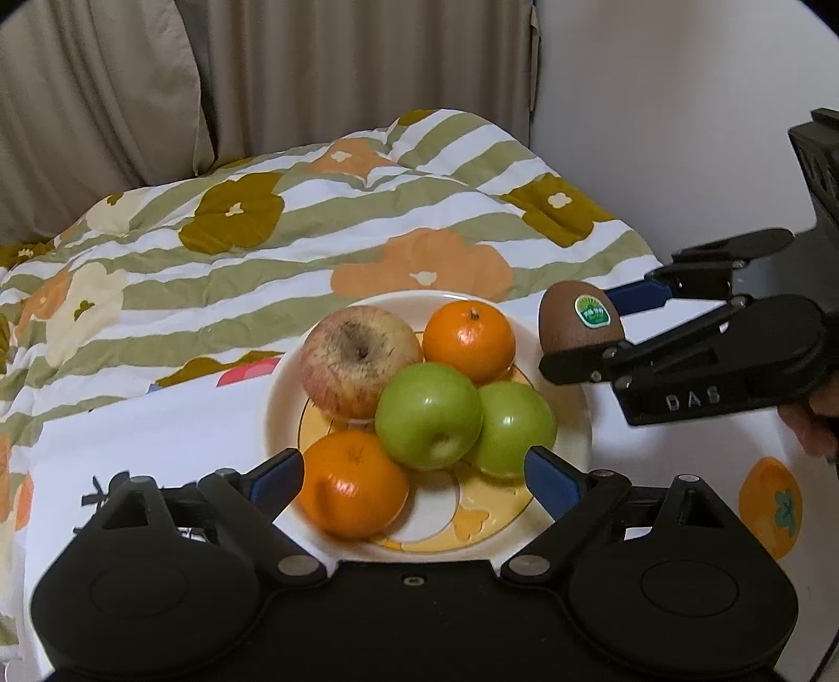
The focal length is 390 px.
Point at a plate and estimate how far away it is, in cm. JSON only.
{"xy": [577, 419], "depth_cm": 22.2}
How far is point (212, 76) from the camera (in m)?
0.73
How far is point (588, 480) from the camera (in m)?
0.10
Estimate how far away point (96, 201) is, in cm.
85.7
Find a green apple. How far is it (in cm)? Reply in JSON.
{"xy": [429, 414], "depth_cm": 17.6}
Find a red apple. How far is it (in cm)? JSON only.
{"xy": [359, 360], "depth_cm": 21.1}
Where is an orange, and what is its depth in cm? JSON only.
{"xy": [352, 485], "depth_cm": 18.1}
